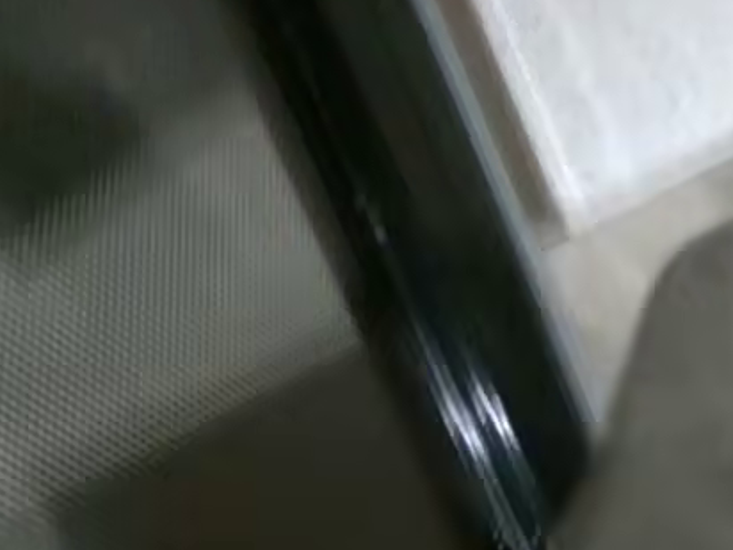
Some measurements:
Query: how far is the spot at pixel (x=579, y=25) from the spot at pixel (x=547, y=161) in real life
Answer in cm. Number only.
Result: 4.6
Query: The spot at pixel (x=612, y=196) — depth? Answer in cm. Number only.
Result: 35.4
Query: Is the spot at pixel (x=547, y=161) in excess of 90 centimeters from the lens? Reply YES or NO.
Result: NO
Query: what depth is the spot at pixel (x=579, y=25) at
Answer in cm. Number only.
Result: 34.1
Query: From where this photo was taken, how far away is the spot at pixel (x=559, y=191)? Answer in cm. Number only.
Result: 36.8
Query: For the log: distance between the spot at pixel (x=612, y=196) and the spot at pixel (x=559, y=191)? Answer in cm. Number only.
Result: 2.0
